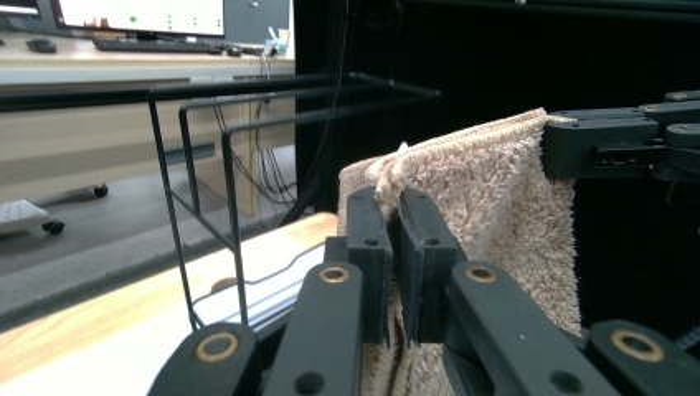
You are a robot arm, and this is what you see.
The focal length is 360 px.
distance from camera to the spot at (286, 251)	0.540 meters
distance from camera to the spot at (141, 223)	1.580 meters
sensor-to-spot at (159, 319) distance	0.388 meters
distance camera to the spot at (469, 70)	1.164 meters
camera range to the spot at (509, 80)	1.078 meters
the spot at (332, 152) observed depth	1.498 meters
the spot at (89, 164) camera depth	1.187 meters
